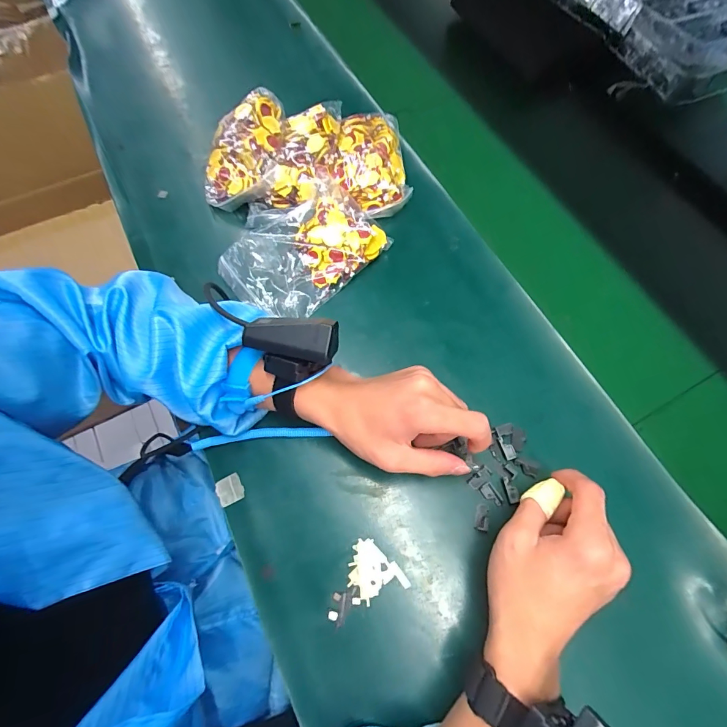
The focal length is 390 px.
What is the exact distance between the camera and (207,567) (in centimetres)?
42.4

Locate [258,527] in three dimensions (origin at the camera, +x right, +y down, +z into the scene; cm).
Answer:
(-8.8, 13.9, 33.5)

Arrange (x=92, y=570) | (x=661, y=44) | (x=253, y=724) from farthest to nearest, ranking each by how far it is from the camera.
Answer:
(x=661, y=44)
(x=253, y=724)
(x=92, y=570)

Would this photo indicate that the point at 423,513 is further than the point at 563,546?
Yes

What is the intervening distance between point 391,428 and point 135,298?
0.252 meters

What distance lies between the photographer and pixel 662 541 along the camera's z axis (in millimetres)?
318

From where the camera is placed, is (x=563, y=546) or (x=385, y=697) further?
(x=385, y=697)

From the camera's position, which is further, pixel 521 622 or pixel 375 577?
pixel 375 577

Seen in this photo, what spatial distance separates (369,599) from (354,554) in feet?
0.113

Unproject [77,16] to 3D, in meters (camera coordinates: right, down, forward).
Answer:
(-0.464, -0.565, 0.652)

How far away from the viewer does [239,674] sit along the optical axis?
383 millimetres

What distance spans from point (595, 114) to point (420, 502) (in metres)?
0.694

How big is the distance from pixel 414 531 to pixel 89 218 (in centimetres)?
70.3

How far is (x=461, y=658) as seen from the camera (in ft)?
0.959

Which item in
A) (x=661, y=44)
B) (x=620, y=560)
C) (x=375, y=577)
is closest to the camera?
(x=620, y=560)

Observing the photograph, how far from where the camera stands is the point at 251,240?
42.0 cm

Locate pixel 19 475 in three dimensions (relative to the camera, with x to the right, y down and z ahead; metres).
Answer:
(-0.213, 0.070, 0.252)

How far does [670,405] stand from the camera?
1.244 feet

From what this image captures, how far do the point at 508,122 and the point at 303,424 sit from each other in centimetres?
68.6

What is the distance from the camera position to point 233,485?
348 mm

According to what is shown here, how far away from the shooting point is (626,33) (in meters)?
0.523

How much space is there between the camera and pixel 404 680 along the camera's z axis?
0.291m

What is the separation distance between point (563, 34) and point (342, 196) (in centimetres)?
47.9
